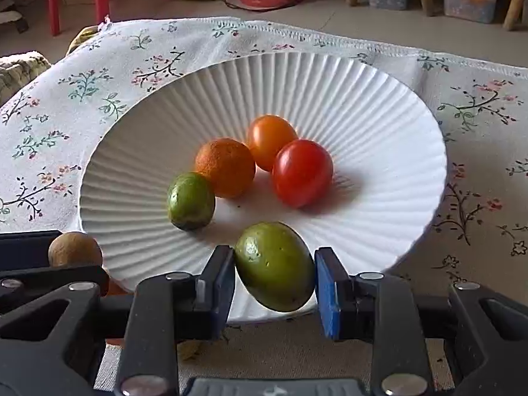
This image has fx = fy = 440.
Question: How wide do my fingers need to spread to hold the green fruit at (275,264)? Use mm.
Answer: 22 millimetres.

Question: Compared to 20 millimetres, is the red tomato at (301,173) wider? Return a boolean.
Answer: True

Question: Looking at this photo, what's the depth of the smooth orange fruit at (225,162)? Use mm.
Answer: 254 millimetres.

